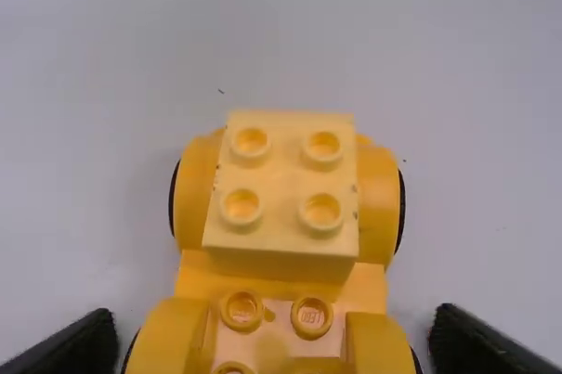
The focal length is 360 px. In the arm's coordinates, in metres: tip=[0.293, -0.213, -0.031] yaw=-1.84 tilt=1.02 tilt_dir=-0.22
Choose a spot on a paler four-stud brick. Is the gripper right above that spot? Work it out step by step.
Paler four-stud brick: at (283, 187)
Where the gripper would land: (274, 327)
Gap right in the image: about 0.004 m
Gap up in the image: about 0.022 m
Image right, in the arm's axes = (cos(yaw), sin(yaw)) = (cos(-1.84), sin(-1.84)) = (-0.266, -0.964)
Image up, in the arm's axes = (-sin(yaw), cos(yaw)) = (0.964, -0.266)
Move = gap right * image right + gap up * image up = 0.004 * (-0.266, -0.964) + 0.022 * (0.964, -0.266) = (0.020, -0.010) m
Goal = tip + move = (0.293, -0.213) + (0.020, -0.010) = (0.313, -0.223) m
Length of the move = sqrt(0.020^2 + (-0.010)^2) = 0.022 m
Lined up (within 0.02 m)? 0.022 >= 0.02, so no
